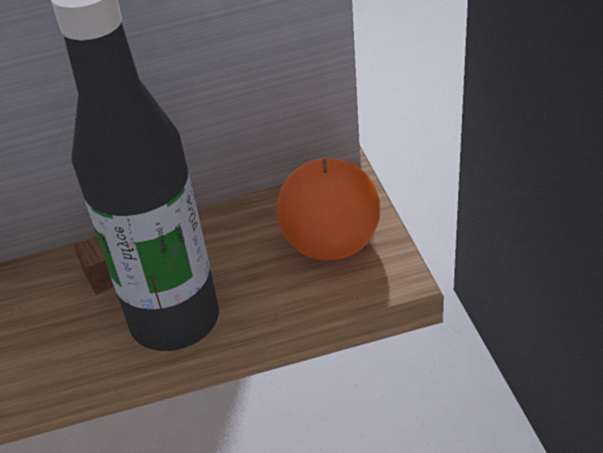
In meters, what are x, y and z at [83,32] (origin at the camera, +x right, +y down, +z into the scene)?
(-0.103, -0.091, 0.404)

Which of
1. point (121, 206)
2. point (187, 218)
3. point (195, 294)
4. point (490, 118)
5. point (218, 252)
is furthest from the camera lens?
point (490, 118)

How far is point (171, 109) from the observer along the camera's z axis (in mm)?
578

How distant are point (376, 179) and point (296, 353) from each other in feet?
0.524

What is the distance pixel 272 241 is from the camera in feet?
1.988

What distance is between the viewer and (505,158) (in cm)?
118.0

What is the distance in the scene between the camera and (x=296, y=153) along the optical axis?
63.6cm

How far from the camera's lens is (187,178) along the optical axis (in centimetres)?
48.0

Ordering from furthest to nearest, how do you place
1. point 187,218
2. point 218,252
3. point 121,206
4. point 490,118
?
point 490,118 → point 218,252 → point 187,218 → point 121,206

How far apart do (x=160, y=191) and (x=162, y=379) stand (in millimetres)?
137

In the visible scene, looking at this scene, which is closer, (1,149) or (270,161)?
(1,149)

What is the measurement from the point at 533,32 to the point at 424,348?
2.105ft

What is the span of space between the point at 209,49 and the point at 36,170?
0.142 meters

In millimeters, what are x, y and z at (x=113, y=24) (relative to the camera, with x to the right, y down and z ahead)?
(-90, -96, 409)

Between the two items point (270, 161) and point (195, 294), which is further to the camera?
point (270, 161)

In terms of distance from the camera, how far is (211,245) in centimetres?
60.8

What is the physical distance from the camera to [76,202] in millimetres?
602

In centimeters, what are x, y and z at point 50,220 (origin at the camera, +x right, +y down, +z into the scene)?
(-17.7, -0.4, 60.5)

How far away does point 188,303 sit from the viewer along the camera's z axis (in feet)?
1.706

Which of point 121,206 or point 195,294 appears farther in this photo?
point 195,294

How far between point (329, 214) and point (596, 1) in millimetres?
471

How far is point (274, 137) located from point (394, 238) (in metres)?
0.113

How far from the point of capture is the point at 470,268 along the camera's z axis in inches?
56.72
